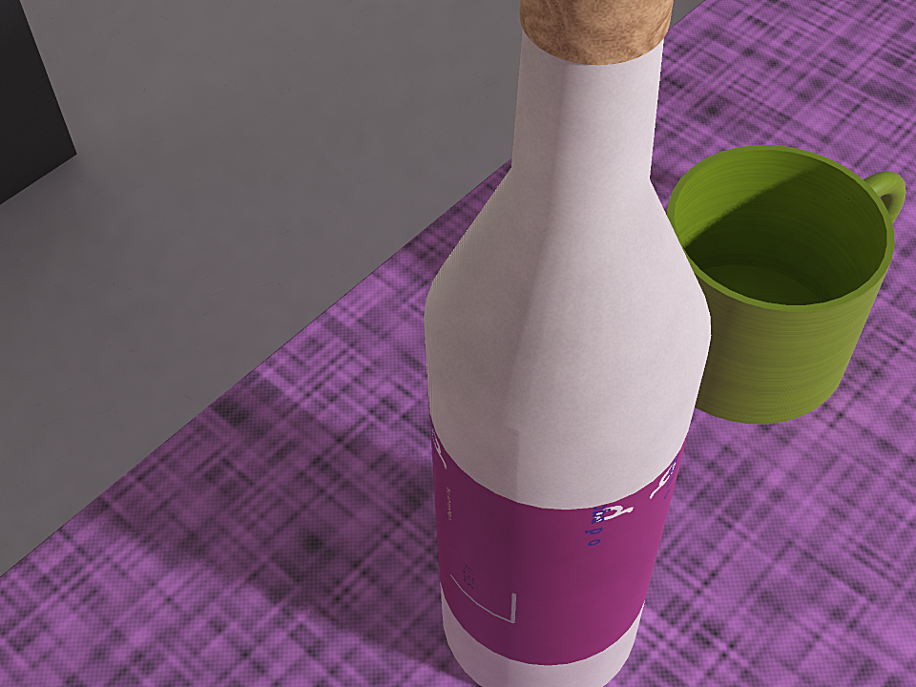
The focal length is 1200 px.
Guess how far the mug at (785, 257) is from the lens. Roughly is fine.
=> Roughly 22in from the viewpoint.
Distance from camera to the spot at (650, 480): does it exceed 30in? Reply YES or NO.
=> NO
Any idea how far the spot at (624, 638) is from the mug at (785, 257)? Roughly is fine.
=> Roughly 8in in a straight line.
